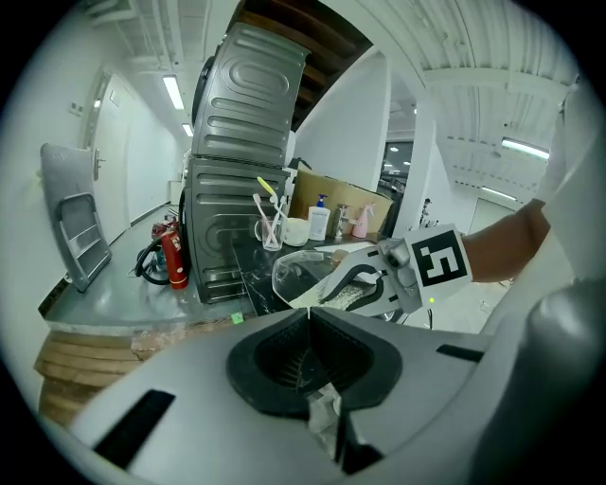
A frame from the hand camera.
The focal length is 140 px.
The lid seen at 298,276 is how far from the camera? 34.1cm
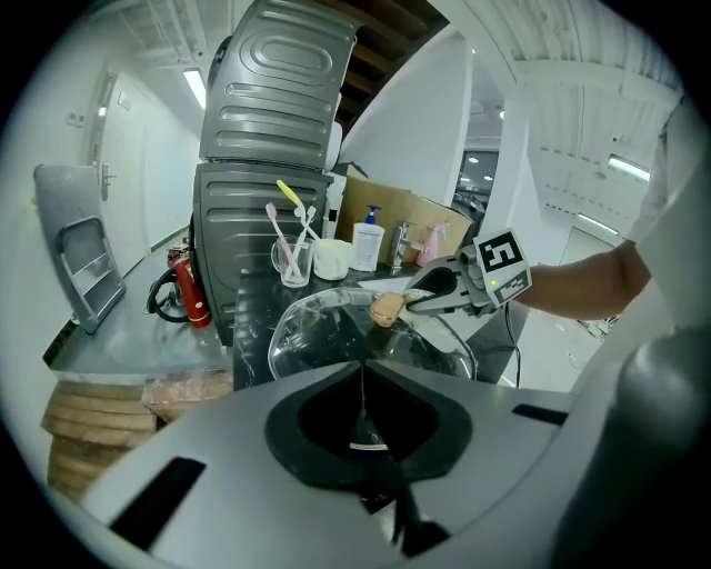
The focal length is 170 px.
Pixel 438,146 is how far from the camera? 96.0cm
